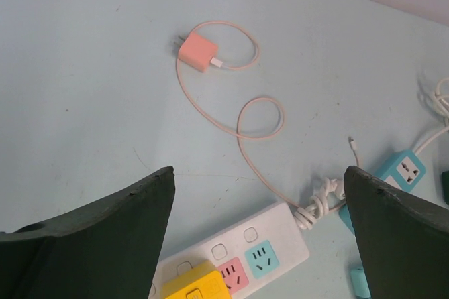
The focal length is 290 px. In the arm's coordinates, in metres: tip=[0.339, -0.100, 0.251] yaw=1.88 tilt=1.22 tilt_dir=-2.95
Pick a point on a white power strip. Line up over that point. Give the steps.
White power strip: pixel (256, 249)
Going straight down, the gripper lands at: (206, 213)
Offset right in the image ~ 0.058 m
Offset up in the image ~ -0.042 m
Image right, in the arm's axes = (cos(yaw), sin(yaw)) = (cos(1.88), sin(1.88)) = (-0.304, 0.953)
Image up, in the arm's axes = (-sin(yaw), cos(yaw)) = (-0.953, -0.304)
Move = offset right * image right + offset up * image up = 0.058 * (-0.304, 0.953) + (-0.042) * (-0.953, -0.304) = (0.022, 0.068) m
Goal = tip + move = (0.339, -0.100) + (0.022, 0.068) = (0.361, -0.032) m
Length of the move = sqrt(0.022**2 + 0.068**2) = 0.071 m
Lined up already (within 0.02 m)? 0.071 >= 0.02, so no
